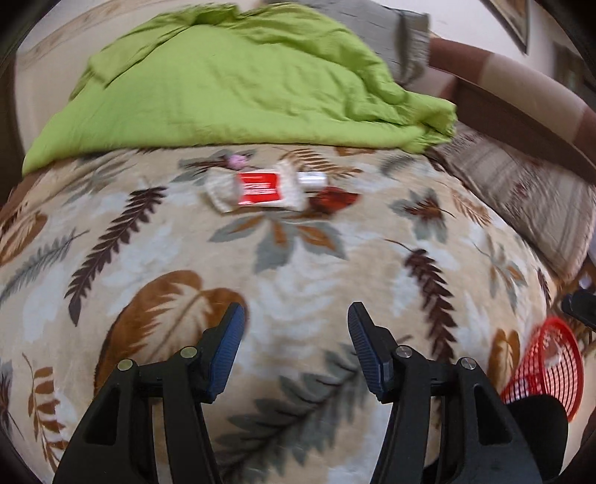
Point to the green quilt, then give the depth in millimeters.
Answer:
(231, 82), 417 millimeters

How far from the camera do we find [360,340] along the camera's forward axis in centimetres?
9.1

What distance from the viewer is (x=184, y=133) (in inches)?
15.14

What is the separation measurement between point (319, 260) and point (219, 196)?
145 mm

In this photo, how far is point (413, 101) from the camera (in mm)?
477

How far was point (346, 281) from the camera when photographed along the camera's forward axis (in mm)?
227

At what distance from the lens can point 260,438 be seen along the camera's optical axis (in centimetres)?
11.5

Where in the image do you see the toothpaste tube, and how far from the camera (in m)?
(261, 188), 0.275 m

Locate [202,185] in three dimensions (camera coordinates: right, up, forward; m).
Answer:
(-0.142, 0.094, 0.314)

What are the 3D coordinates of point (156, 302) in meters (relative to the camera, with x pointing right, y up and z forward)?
(-0.126, -0.049, 0.173)

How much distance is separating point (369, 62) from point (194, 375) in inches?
30.93

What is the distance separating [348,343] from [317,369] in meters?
0.035

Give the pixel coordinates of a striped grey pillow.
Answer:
[522,194]

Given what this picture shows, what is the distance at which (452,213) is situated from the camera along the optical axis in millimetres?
366

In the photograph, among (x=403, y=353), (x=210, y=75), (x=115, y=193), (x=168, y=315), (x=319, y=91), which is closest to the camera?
(x=403, y=353)

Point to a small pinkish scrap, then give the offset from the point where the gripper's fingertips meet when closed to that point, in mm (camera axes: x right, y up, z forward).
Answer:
(237, 161), offset (-96, 175, 214)

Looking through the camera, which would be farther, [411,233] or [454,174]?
[454,174]

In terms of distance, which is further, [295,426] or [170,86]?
[170,86]

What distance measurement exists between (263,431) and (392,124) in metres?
0.691

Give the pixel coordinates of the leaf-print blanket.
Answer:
(298,261)

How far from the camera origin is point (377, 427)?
0.420 feet

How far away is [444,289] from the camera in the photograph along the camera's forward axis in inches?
9.05
